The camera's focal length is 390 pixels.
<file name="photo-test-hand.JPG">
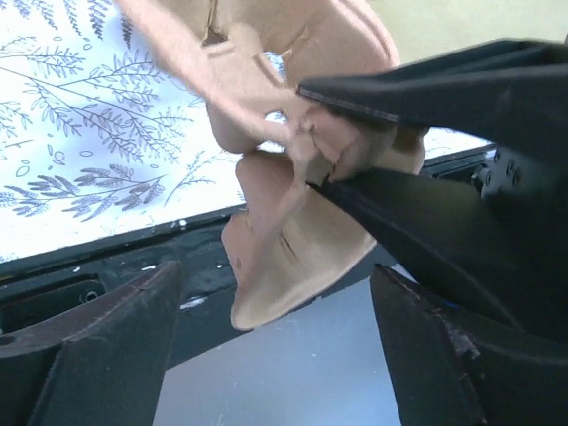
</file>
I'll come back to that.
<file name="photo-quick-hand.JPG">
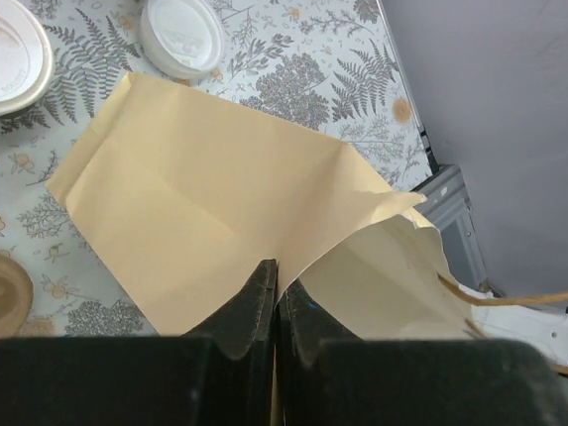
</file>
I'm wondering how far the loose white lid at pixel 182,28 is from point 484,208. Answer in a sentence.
The real-world distance between point 484,208 and the loose white lid at pixel 182,28 is approximately 57.1 cm.

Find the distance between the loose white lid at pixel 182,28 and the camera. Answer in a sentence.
Along the camera's viewing axis, the loose white lid at pixel 182,28 is 41.4 cm out.

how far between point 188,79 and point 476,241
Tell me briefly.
The distance of point 188,79 from point 476,241 is about 59.3 cm.

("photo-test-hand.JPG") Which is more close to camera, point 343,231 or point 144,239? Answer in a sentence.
Weighing point 343,231 against point 144,239 for camera distance, the nearer is point 343,231.

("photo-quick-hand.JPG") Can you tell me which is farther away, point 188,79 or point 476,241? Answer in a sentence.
Of the pair point 188,79 and point 476,241, the one farther out is point 476,241.

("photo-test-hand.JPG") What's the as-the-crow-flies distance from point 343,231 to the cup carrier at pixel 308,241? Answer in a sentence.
A string stretched from point 343,231 to the cup carrier at pixel 308,241 would measure 1.9 cm.

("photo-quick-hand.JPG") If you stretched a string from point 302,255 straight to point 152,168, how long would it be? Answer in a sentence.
The direct distance between point 302,255 and point 152,168 works out to 12.9 cm.

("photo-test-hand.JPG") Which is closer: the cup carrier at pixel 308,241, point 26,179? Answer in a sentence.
In the comparison between the cup carrier at pixel 308,241 and point 26,179, the closer to the camera is the cup carrier at pixel 308,241.

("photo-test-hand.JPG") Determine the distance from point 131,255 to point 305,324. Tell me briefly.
Going straight from point 131,255 to point 305,324 covers 21.6 cm.

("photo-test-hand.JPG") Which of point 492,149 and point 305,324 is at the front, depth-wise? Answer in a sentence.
Measured from the camera, the closer of point 492,149 and point 305,324 is point 305,324.

